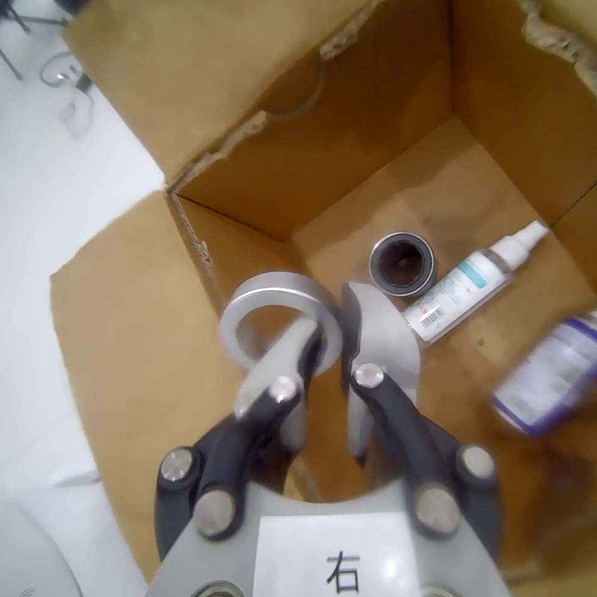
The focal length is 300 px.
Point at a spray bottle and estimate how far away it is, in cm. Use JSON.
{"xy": [467, 285], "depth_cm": 24.2}
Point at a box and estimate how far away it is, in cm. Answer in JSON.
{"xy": [531, 123], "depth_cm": 18.2}
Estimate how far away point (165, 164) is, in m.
0.20
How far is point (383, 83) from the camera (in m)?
0.21
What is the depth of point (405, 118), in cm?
25.2
